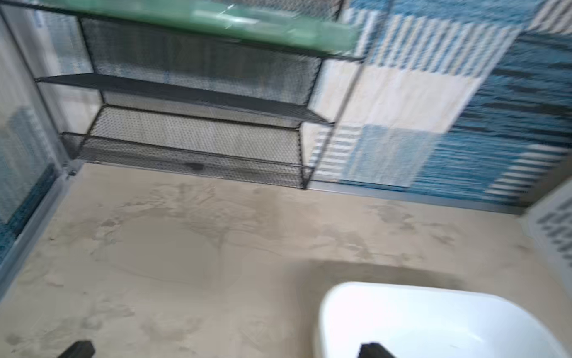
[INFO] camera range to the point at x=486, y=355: 371 mm
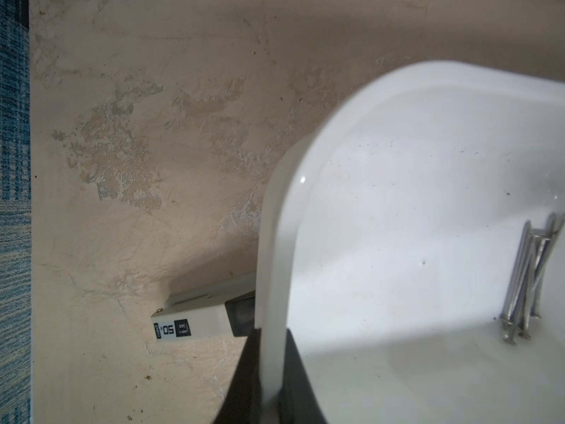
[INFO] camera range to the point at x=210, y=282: 231 mm
